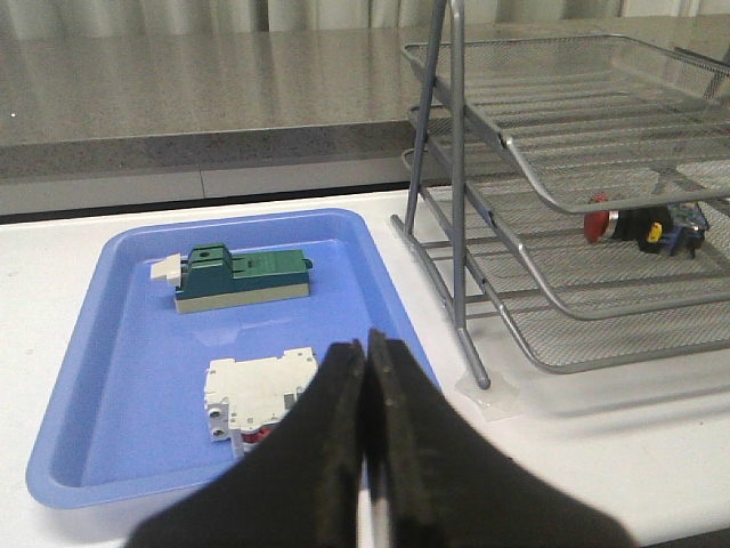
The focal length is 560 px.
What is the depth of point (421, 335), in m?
0.49
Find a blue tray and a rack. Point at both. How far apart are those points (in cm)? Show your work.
Blue tray: pixel (122, 434), depth ≈ 39.5 cm
Rack: pixel (549, 125), depth ≈ 49.0 cm
Difference in the image plane ≈ 40.7 cm
Depth difference = 49.0 − 39.5 = 9.5 cm
Straight-line distance = √(difference in the image plane² + depth difference²) = √(40.7² + 9.5²) = 41.8 cm
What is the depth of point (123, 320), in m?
0.51
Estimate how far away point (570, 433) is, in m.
0.40
